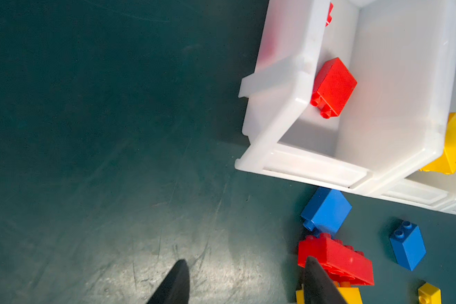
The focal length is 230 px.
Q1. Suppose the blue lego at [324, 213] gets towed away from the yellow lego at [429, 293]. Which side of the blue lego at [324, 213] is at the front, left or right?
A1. Left

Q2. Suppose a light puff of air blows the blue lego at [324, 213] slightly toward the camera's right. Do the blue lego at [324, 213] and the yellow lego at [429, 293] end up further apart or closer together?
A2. Closer together

